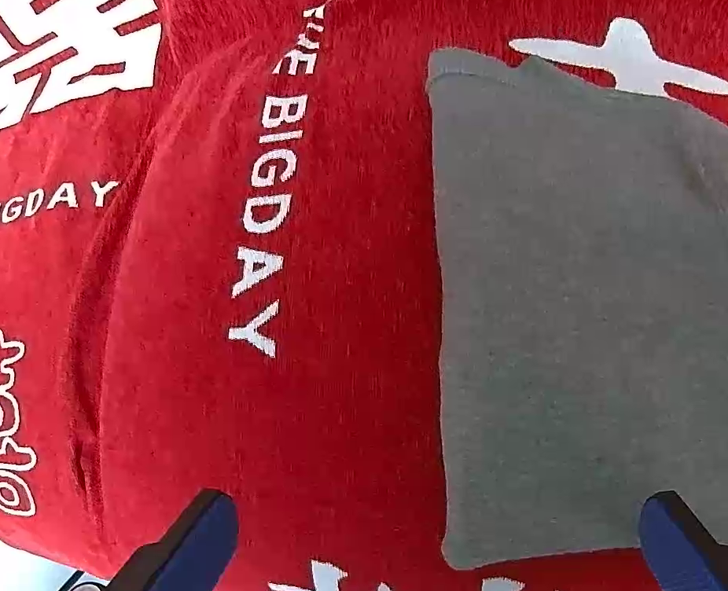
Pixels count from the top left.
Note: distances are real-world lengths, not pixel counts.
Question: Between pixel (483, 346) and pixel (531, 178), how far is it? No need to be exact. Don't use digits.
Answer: Ten centimetres.

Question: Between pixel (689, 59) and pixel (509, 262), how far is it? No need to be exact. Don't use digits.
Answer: Twenty-seven centimetres.

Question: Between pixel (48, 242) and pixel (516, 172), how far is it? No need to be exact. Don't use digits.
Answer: Thirty-nine centimetres.

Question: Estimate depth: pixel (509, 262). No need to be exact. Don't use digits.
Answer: Twenty-three centimetres.

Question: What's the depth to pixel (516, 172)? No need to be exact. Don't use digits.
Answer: Twenty-five centimetres.

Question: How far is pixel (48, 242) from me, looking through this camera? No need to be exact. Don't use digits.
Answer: Thirty-seven centimetres.

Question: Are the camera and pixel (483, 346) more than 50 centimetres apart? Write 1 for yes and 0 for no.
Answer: 0

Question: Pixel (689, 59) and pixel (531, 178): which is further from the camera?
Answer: Pixel (689, 59).

